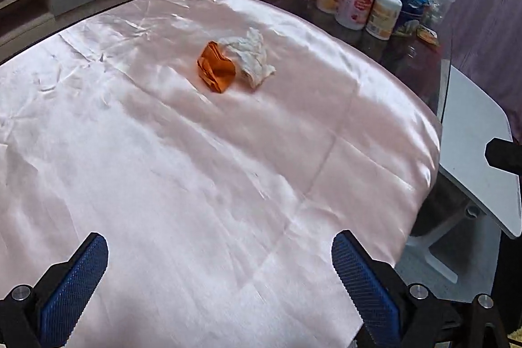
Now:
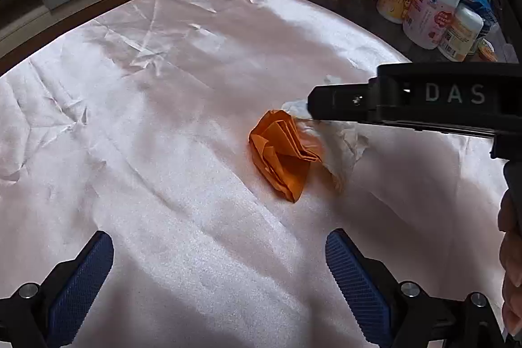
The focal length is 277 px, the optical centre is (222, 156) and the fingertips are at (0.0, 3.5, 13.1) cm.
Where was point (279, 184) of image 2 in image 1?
[211, 80]
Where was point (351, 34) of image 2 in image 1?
[277, 15]
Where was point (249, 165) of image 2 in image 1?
[196, 76]
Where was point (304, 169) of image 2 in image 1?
[230, 77]
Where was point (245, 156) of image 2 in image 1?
[194, 72]
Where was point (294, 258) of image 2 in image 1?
[219, 119]
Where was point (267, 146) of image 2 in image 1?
[204, 61]
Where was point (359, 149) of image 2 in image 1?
[268, 67]
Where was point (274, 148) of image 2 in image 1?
[207, 61]
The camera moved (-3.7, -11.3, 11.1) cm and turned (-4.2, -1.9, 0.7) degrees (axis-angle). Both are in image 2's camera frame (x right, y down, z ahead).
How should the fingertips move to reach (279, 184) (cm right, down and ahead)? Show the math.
Same point in image 1: (211, 80)
Lens distortion: small
Corrected for the turn = (211, 80) rotated by (4.2, 1.9, -0.7) degrees = (219, 58)
Shift in y = 58 - 184 = -126 px
Pixels from centre = 58 - 156 = -98 px
Depth = (focal length * move down - pixels from centre * move ahead) / shift = (277 * (-11.3) - (-98) * 11.1) / (-126) = (-3130.1 - (-1087.8)) / (-126) = -2042.3 / (-126) = 16.2 cm
Right of the camera = (x - centre x) * depth / focal length = (279 - 222) * 16.2 / 277 = 3.3 cm
Down from the camera = (y - centre y) * depth / focal length = (184 - 156) * 16.2 / 277 = 1.6 cm
Offset = (right, down, depth) - fingertips = (3.3, 1.6, 16.2) - (0.0, 3.5, 13.1) = (3.3, -1.9, 3.1) cm
Between the fingers? no
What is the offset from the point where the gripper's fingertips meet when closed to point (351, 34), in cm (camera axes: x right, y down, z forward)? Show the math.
Same point in image 1: (277, 15)
Lens distortion: too large to triangulate
Depth by eye ≈ 24.0 cm
Right of the camera ≈ 13.2 cm
Down from the camera ≈ -12.4 cm
Offset = (right, down, depth) - fingertips = (13.2, -12.4, 24.0) - (0.0, 3.5, 13.1) = (13.2, -15.9, 10.9) cm
Between the fingers? no
